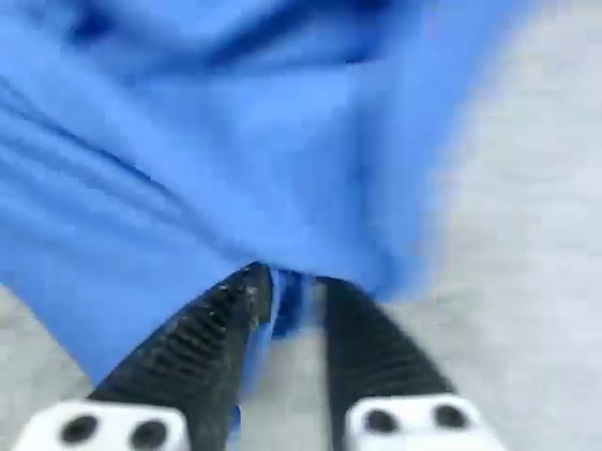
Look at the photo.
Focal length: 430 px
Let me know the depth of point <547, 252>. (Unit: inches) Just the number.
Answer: 6.7
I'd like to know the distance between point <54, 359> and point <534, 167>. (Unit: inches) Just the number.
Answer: 7.2
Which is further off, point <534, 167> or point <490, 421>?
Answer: point <490, 421>
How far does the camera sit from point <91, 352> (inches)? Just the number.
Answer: 5.4
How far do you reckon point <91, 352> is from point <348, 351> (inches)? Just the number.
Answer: 3.4
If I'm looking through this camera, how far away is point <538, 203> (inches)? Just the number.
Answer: 6.4
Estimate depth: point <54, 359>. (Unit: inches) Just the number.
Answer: 5.6
